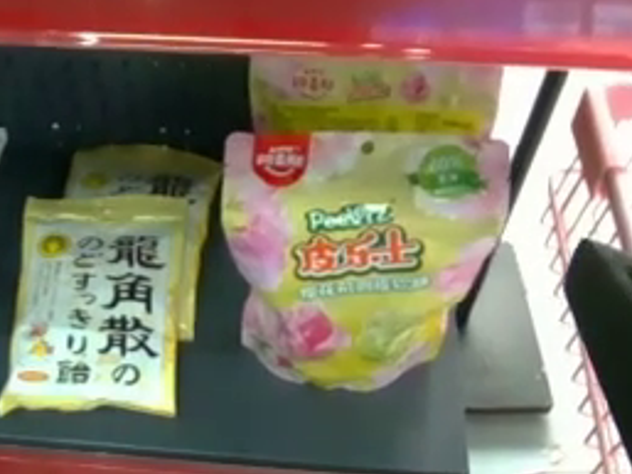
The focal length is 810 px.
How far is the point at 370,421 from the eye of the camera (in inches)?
24.07

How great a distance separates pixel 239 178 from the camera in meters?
0.497

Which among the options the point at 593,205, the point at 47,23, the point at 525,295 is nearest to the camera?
the point at 47,23

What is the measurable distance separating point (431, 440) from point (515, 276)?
0.697 m

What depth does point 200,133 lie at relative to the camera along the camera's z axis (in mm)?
703

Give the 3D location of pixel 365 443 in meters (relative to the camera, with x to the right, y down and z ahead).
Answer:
(0.035, 0.154, 0.600)

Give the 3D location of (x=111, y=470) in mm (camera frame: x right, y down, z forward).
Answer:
(-149, 171, 565)

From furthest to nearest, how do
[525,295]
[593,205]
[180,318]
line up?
[525,295] → [180,318] → [593,205]

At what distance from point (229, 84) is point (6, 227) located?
0.226 meters

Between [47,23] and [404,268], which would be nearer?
[47,23]

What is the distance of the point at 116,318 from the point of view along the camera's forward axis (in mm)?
602

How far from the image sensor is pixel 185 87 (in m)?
0.674

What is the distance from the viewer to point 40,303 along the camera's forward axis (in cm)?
59.6

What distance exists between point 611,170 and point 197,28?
0.311 m

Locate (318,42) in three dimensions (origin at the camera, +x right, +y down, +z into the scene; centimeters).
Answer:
(0.0, -5.8, 25.0)

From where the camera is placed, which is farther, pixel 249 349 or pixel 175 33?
pixel 249 349

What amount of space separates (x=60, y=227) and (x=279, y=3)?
17.21 inches

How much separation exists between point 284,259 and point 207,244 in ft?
0.564

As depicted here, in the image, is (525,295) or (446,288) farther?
(525,295)

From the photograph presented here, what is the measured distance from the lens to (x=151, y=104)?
2.245ft

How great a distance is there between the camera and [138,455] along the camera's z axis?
0.563 meters

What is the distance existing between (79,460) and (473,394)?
71.2cm

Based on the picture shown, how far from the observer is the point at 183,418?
583mm
